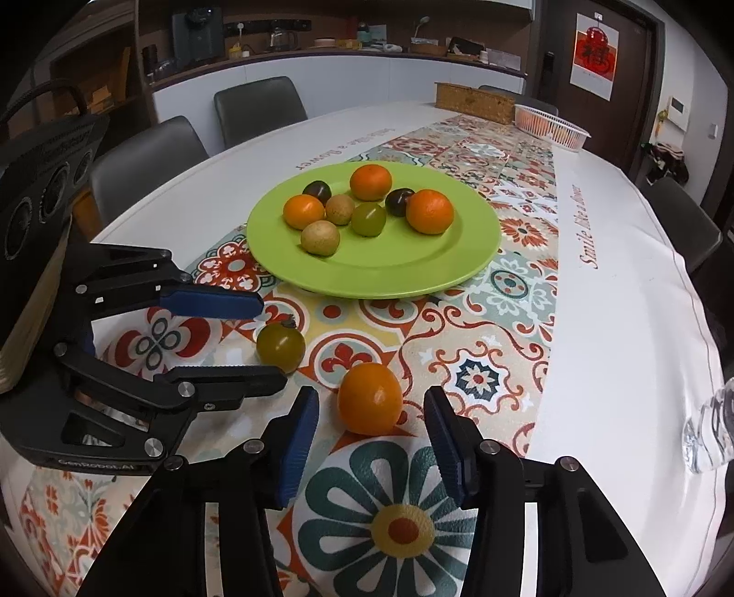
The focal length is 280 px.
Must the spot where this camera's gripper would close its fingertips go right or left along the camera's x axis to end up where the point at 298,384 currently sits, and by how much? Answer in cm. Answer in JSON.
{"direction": "left", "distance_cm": 4.1}

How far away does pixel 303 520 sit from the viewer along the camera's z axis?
10.4 centimetres

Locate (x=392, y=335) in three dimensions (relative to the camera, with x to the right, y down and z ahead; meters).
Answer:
(0.013, 0.012, 0.171)

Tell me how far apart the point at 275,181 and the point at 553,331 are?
34.7 centimetres

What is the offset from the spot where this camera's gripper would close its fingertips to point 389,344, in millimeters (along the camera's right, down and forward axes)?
(10, -20, 37)

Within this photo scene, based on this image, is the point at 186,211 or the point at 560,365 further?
the point at 186,211

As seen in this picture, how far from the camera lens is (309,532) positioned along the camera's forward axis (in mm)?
100

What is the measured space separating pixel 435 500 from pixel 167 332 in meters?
0.205

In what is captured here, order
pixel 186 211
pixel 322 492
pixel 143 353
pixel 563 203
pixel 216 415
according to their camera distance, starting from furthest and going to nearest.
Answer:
pixel 563 203 > pixel 186 211 > pixel 143 353 > pixel 216 415 > pixel 322 492

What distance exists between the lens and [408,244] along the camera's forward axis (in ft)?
0.718

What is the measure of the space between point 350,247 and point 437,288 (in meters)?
0.083

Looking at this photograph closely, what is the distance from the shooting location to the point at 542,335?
0.170 metres

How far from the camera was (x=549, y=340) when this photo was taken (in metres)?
0.168

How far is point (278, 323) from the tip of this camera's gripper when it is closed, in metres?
0.063

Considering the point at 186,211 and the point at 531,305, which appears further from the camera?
the point at 186,211

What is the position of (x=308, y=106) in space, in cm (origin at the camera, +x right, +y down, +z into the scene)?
(-30.2, -99.7, 105.3)

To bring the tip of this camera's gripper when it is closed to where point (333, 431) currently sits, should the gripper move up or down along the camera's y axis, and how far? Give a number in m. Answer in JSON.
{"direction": "down", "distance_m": 0.021}

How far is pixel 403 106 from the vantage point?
2.357 feet

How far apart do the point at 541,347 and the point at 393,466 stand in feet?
0.399

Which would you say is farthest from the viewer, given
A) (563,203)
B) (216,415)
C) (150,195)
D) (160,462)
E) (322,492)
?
(150,195)

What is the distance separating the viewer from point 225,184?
1.076 feet

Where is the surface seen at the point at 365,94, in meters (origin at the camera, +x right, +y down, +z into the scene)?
(-0.034, -1.339, 1.324)

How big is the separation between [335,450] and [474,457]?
0.247ft

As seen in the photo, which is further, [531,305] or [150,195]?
[150,195]

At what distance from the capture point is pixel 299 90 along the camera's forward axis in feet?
3.144

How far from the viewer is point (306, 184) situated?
0.268m

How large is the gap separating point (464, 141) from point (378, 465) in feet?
1.829
